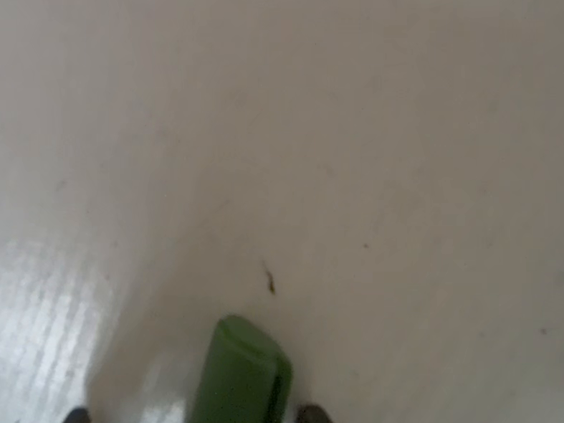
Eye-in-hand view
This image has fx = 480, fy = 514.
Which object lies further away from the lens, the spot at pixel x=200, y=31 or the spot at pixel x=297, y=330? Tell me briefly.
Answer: Looks like the spot at pixel x=297, y=330.
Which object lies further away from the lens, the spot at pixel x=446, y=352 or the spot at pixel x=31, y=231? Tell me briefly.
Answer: Looks like the spot at pixel x=446, y=352.
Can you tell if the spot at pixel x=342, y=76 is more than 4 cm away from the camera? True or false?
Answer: True.
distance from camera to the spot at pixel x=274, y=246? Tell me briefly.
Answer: Around 9.2 cm.
